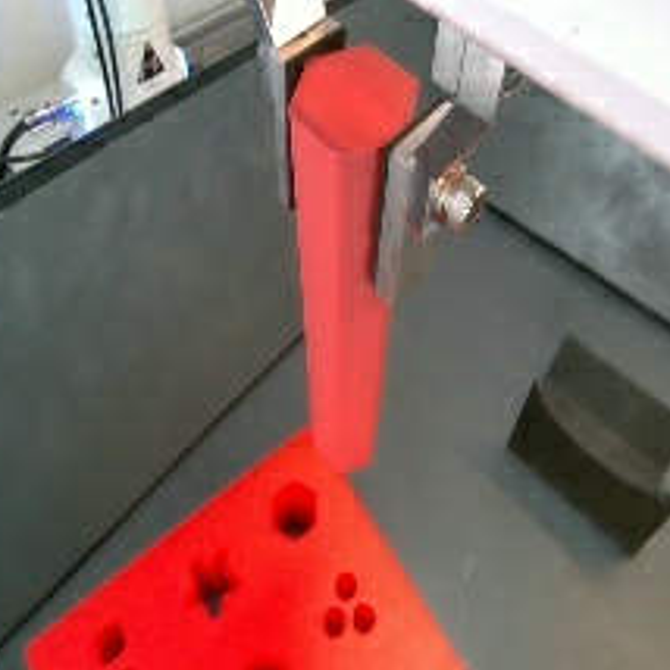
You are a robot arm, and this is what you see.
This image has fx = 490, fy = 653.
- depth reading for the spot at pixel (x=327, y=521): 370 mm
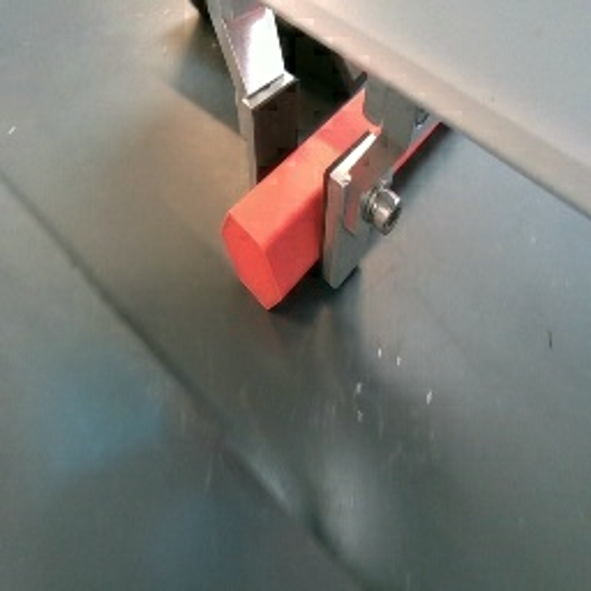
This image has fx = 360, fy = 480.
- depth reading for the spot at pixel (x=171, y=377): 130 mm
